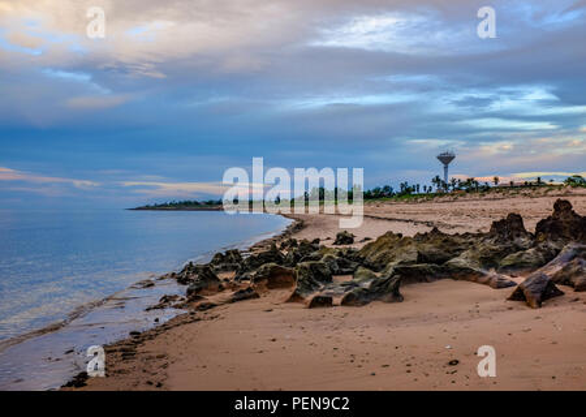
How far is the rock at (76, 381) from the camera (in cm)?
630.3
